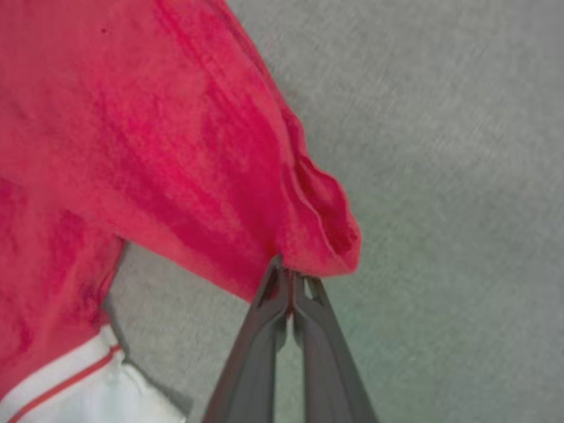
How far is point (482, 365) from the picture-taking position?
6.91 inches

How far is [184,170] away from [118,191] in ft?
0.113

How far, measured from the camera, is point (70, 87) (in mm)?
140

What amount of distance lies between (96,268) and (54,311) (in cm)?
3.1

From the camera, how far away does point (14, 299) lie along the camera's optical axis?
149mm

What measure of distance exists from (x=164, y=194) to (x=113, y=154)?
3.3 cm

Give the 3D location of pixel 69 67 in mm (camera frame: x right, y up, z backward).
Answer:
(-104, 70, -138)

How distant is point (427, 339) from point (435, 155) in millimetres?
110

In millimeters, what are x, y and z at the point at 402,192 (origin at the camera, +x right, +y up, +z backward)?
(68, 11, -165)

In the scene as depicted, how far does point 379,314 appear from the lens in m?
0.175

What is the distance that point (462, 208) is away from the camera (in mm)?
173

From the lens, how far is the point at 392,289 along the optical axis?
0.174 m

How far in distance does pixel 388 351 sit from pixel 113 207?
17.5 cm

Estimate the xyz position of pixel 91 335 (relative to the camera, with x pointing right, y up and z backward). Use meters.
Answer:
(-0.098, -0.064, -0.147)

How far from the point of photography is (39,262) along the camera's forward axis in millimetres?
148

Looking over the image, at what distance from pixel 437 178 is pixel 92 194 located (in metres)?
0.184

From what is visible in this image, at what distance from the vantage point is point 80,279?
0.488 feet

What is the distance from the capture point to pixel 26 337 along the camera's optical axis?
0.150 meters
